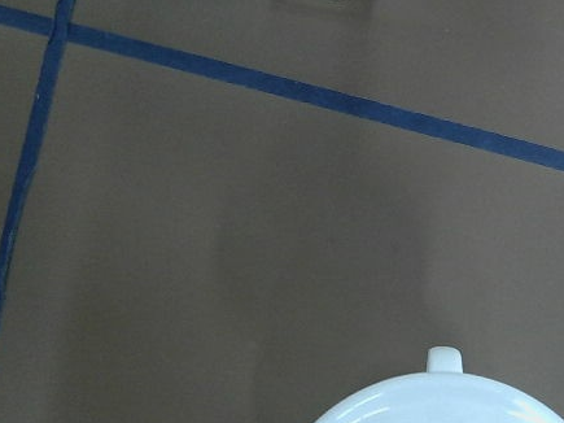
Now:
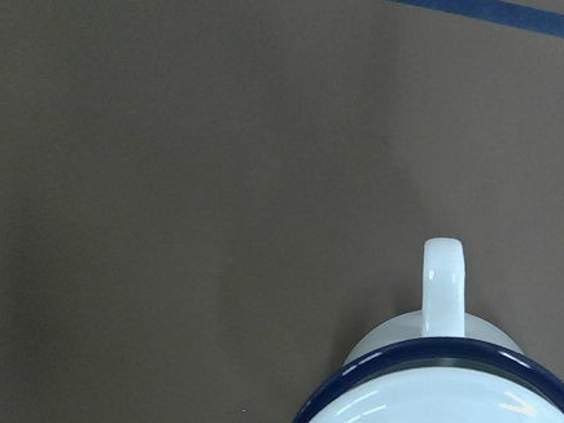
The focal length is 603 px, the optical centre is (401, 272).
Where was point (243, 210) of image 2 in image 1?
[267, 302]
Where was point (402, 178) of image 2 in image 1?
[408, 281]
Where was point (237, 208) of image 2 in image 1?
[262, 300]
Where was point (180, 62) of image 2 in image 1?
[219, 172]
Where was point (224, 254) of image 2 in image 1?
[248, 340]
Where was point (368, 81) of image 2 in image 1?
[383, 196]
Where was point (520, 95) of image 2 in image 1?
[513, 214]
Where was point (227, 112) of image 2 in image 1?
[258, 217]
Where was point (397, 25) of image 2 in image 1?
[410, 150]
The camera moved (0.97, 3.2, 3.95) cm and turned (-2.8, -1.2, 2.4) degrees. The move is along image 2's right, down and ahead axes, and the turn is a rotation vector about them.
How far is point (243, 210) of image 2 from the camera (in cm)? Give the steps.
Same point in image 1: (267, 302)
Lens distortion: small
Without the rotation = (267, 302) rotated by (2.8, 1.2, -2.4) degrees = (281, 278)
Disparity in y = 278 - 210 = 68 px
Pixels from centre = 278 - 272 = 6 px
Depth = (focal length * move down - pixels from centre * move ahead) / disparity = (603 * 3.2 - 6 * 3.95) / 68 = (1929.6 - 23.7) / 68 = 1905.9 / 68 = 28.0 cm
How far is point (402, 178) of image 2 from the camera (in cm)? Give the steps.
Same point in image 1: (408, 281)
Lens distortion: small
Without the rotation = (408, 281) rotated by (2.8, 1.2, -2.4) degrees = (420, 251)
Disparity in y = 251 - 178 = 73 px
Pixels from centre = 251 - 272 = -21 px
Depth = (focal length * move down - pixels from centre * move ahead) / disparity = (603 * 3.2 - (-21) * 3.95) / 73 = (1929.6 - (-82.95)) / 73 = 2012.55 / 73 = 27.6 cm
